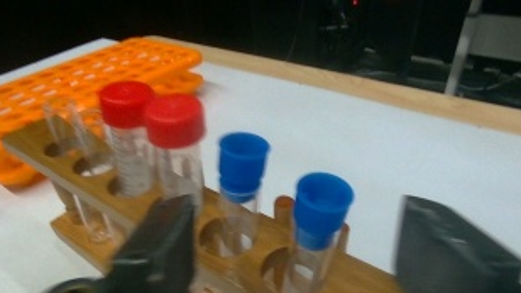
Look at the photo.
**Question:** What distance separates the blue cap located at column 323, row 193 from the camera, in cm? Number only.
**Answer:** 10.4

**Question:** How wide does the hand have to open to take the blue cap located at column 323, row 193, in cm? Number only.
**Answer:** 1.4

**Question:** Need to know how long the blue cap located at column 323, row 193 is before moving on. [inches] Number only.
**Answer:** 0.9

